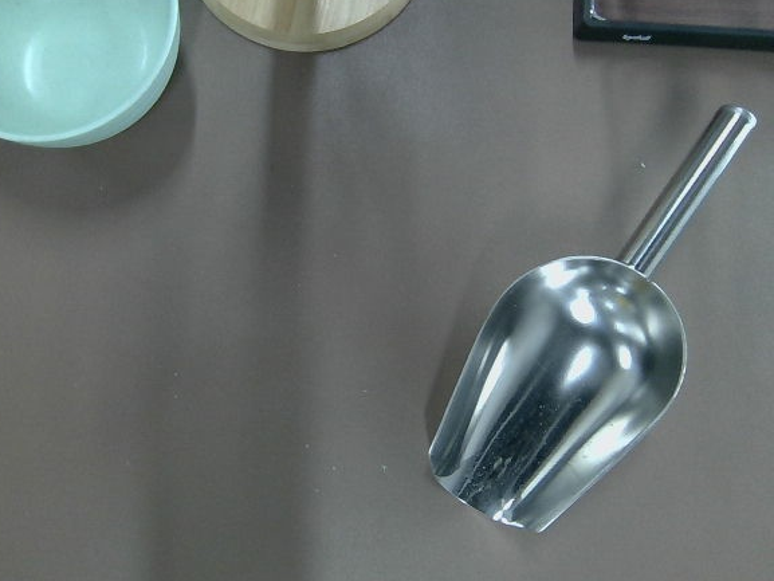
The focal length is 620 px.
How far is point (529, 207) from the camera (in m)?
0.352
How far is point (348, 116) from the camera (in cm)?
36.0
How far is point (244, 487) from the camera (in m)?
0.338
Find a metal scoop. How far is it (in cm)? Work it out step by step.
Pixel: (573, 372)
Edge pixels: (558, 261), (679, 382)
Size in the image = √((679 − 558)² + (382 − 261)²) = 171 px
Physical size ≈ 8.2 cm
Depth = focal length × physical size / size in the image = 620 × 8.2 / 171 = 29.7 cm
